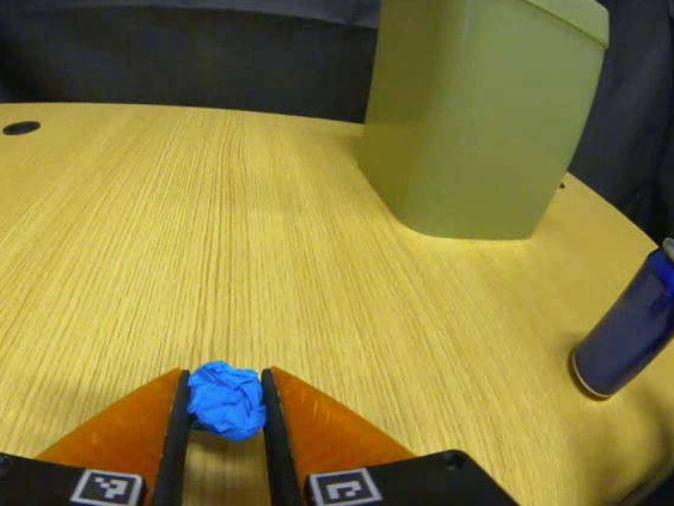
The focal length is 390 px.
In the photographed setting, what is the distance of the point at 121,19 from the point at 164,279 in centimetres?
50.0

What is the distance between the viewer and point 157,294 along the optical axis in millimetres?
192

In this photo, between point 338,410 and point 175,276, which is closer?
point 338,410

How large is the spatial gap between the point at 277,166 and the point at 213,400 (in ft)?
0.964

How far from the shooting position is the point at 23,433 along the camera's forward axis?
100 mm

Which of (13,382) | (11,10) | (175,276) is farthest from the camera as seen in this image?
(11,10)

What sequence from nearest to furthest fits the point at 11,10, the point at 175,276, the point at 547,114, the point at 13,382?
the point at 13,382
the point at 175,276
the point at 547,114
the point at 11,10

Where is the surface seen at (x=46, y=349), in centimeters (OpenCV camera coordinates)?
(-13.3, 5.8, 13.7)

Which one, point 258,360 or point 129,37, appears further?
point 129,37

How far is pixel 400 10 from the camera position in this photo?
27.3cm

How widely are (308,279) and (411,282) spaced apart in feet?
0.237

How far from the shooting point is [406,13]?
26.6 centimetres

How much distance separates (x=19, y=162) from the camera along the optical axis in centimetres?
26.5

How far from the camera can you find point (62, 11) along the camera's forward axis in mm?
350

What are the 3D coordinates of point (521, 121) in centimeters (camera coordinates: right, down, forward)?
(15.4, -10.9, 26.3)

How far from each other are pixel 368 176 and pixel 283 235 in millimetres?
150

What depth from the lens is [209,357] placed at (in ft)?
0.554

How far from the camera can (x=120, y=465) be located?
0.235ft

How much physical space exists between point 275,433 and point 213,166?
301mm

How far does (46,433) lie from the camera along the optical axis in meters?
0.106

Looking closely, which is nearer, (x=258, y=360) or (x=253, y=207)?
(x=258, y=360)

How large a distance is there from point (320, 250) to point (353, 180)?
0.142m

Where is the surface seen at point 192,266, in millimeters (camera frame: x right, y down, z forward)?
(-86, 10, 219)
